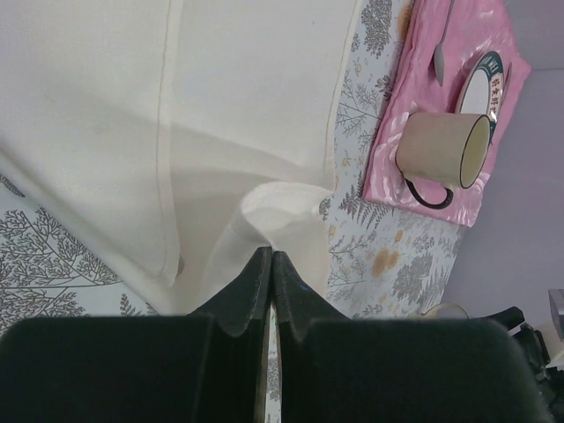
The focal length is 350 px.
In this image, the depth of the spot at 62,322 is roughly 0.033 metres.
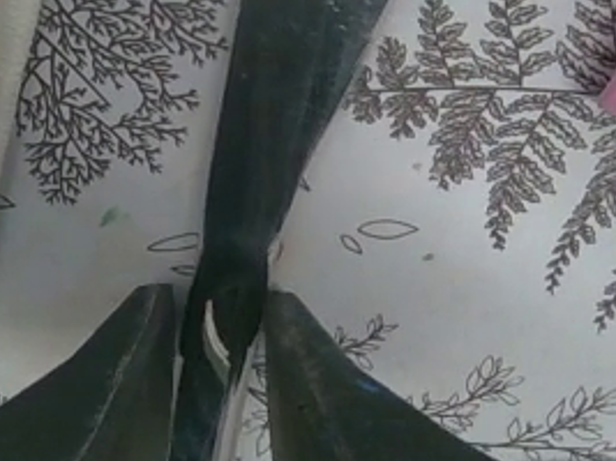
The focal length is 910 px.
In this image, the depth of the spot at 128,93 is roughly 0.132 metres.
